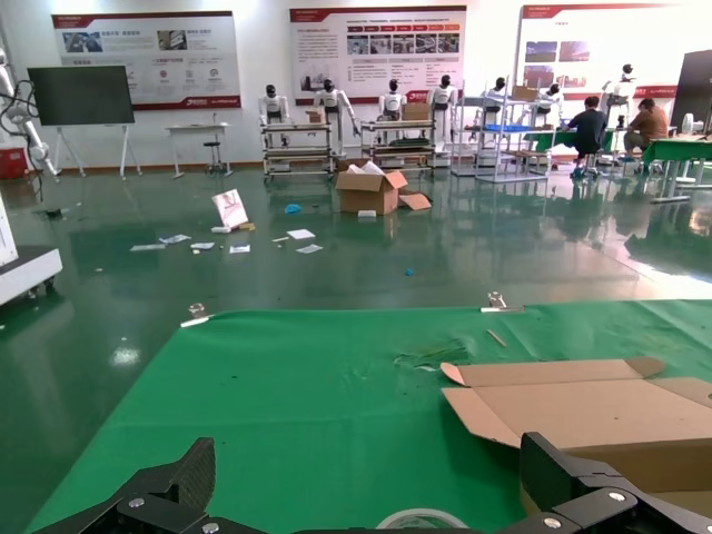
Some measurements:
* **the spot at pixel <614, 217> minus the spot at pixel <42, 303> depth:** 1.54 meters
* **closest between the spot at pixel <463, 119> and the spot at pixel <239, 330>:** the spot at pixel <239, 330>
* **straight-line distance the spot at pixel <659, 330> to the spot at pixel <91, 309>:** 2.56 meters
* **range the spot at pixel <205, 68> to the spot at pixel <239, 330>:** 5.67 meters
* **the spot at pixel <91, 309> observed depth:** 2.38 meters
